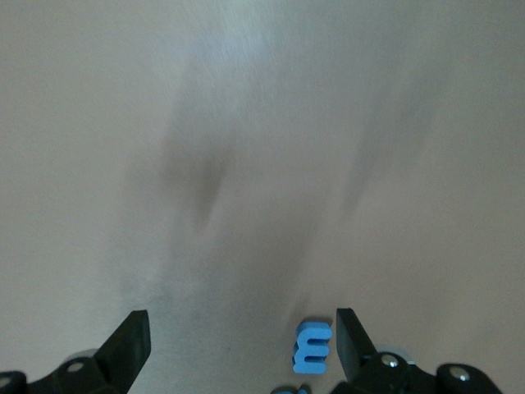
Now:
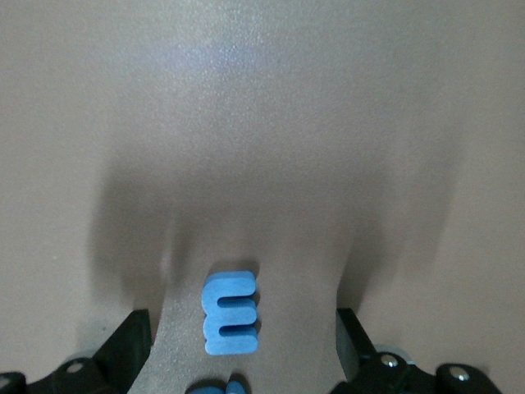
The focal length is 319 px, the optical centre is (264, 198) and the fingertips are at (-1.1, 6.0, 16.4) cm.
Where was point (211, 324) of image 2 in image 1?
[300, 354]
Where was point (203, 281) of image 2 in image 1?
[297, 326]
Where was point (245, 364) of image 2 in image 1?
[315, 380]
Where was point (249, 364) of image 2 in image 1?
[318, 380]
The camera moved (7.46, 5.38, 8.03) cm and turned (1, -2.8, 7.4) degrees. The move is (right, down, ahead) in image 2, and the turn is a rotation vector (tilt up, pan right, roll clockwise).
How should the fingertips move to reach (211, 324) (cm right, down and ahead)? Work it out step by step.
In image 1: (300, 354)
Lens distortion: small
Corrected for the turn = (300, 354) rotated by (-1, 2.8, -7.4) degrees = (337, 355)
Disparity in x = 337 - 211 = 126 px
Pixels from centre = 337 - 264 = 73 px
Depth = (focal length · move right - pixels from centre · move ahead) / disparity = (319 · 7.46 - 73 · 8.03) / 126 = (2379.74 - 586.19) / 126 = 1793.55 / 126 = 14.2 cm
Right of the camera = (x - centre x) · depth / focal length = (211 - 264) · 14.2 / 319 = -2.4 cm
Down from the camera = (y - centre y) · depth / focal length = (324 - 198) · 14.2 / 319 = 5.6 cm
Offset = (right, down, depth) - fingertips = (-2.4, 5.6, 14.2) - (-1.1, 6.0, 16.4) = (-1.3, -0.4, -2.2) cm
Between the fingers? yes
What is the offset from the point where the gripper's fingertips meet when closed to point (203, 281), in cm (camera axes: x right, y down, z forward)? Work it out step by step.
In image 1: (297, 326)
Lens distortion: small
Corrected for the turn = (297, 326) rotated by (-1, 2.8, -7.4) degrees = (330, 327)
Disparity in x = 330 - 203 = 127 px
Pixels from centre = 330 - 264 = 66 px
Depth = (focal length · move right - pixels from centre · move ahead) / disparity = (319 · 7.46 - 66 · 8.03) / 127 = (2379.74 - 529.98) / 127 = 1849.76 / 127 = 14.6 cm
Right of the camera = (x - centre x) · depth / focal length = (203 - 264) · 14.6 / 319 = -2.8 cm
Down from the camera = (y - centre y) · depth / focal length = (281 - 198) · 14.6 / 319 = 3.8 cm
Offset = (right, down, depth) - fingertips = (-2.8, 3.8, 14.6) - (-1.1, 6.0, 16.4) = (-1.7, -2.2, -1.8) cm
Between the fingers? no
